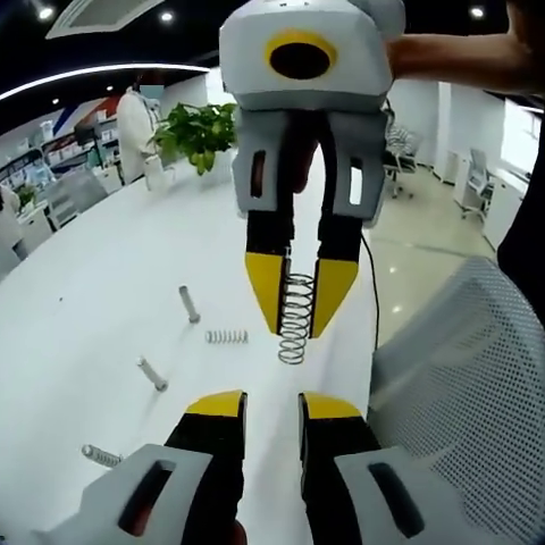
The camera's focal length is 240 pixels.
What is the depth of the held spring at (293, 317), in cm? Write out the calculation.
Physical size ~ 1.6 cm
Edge pixels: (282, 317), (310, 319)
Size in pixels = sqrt((310 - 282)**2 + (319 - 317)**2) = 28 px
Distance from the camera = focal length * physical size / size in pixels = 240 * 1.6 / 28 = 13.7 cm
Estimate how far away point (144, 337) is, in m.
0.295
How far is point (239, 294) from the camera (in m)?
0.355
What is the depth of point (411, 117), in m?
3.483
